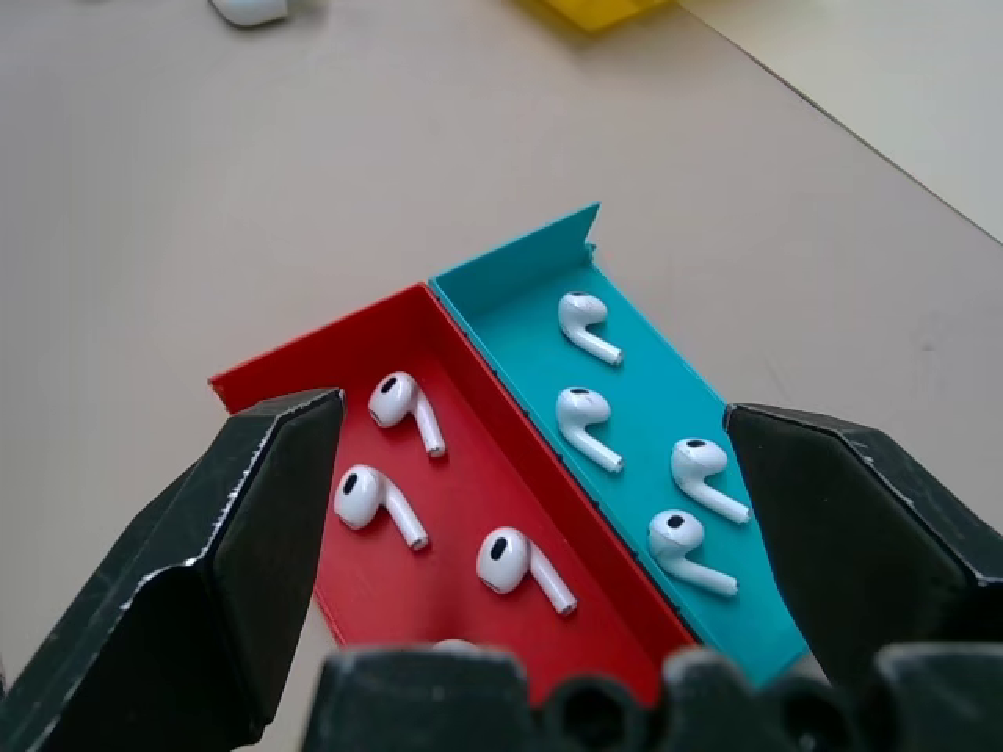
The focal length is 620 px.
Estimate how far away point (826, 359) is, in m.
0.23
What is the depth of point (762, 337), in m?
0.23
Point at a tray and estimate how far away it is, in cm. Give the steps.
Location: (384, 594)
Opposite edges: (327, 619), (550, 451)
Size in the image = √((550 - 327)² + (619 - 451)²) = 279 px
Physical size ≈ 7.8 cm
Depth = focal length × physical size / size in the image = 620 × 7.8 / 279 = 17.3 cm
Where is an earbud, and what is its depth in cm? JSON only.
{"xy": [506, 555], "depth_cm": 17.3}
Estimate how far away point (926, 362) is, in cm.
22.9
